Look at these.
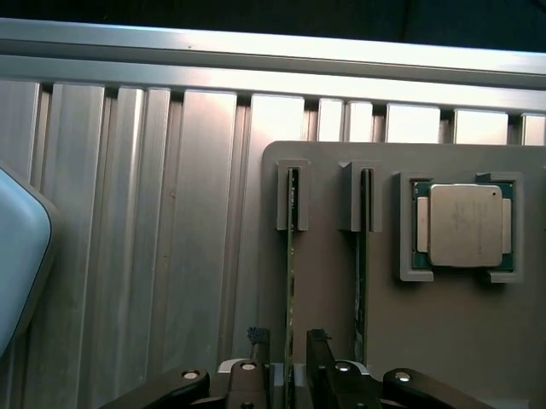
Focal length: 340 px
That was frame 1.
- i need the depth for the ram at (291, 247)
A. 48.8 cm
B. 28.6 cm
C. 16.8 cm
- C
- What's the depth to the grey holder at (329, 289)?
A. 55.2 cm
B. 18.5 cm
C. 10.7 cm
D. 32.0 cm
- B
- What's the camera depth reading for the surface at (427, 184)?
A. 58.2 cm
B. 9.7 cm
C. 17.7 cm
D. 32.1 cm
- C
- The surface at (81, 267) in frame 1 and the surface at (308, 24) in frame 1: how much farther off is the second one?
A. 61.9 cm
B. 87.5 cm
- B
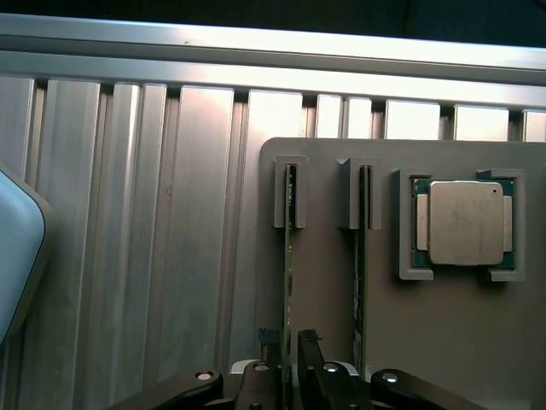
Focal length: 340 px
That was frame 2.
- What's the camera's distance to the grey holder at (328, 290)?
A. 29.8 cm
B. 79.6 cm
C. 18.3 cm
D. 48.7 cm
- C
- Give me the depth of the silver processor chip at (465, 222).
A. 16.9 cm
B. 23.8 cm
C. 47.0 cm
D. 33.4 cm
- A
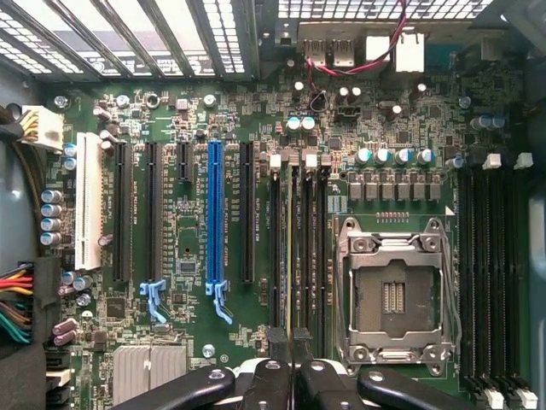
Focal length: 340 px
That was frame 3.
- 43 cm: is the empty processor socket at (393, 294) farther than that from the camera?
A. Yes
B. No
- B
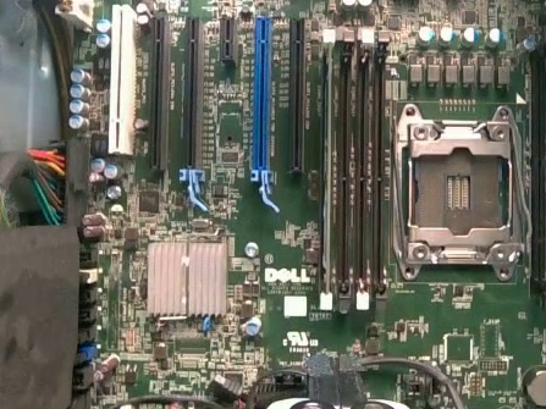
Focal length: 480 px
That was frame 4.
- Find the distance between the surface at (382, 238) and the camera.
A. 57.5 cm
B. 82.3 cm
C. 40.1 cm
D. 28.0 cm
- D
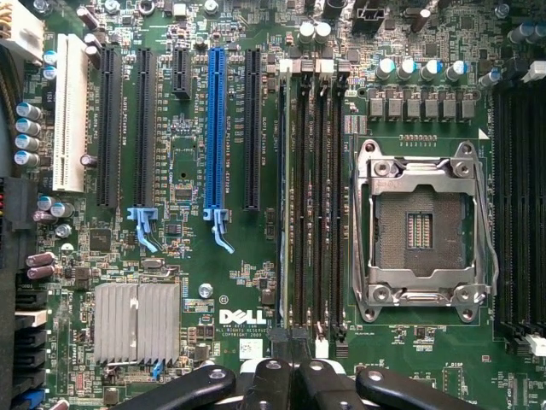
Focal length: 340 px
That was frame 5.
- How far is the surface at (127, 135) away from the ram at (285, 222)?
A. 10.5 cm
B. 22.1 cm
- A
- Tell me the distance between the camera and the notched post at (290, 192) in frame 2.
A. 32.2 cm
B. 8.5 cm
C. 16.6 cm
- C
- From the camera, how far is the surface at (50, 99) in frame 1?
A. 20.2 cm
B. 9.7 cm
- A
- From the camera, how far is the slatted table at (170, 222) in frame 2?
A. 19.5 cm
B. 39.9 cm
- A
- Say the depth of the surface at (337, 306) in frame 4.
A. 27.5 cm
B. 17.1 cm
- A
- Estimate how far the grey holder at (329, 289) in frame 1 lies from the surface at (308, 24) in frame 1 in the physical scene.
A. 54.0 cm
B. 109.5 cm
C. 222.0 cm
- B
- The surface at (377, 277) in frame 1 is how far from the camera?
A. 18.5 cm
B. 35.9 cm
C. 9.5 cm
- A
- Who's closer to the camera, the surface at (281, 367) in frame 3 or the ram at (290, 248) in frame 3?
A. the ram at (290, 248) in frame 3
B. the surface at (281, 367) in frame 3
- B
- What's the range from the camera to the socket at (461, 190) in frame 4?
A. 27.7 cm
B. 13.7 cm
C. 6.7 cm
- A
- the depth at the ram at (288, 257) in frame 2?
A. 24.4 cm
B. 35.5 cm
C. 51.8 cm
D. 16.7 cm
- D
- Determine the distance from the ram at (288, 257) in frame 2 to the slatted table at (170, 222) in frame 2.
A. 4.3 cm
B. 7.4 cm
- B
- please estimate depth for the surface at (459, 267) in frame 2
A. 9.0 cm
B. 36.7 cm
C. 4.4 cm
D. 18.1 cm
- D
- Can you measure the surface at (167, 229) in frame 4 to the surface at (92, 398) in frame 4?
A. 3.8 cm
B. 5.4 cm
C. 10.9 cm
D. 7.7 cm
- C
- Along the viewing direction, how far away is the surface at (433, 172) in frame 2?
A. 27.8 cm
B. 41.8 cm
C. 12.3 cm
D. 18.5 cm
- D
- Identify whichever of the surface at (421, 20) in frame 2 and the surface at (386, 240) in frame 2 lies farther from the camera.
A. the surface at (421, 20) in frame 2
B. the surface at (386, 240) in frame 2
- A
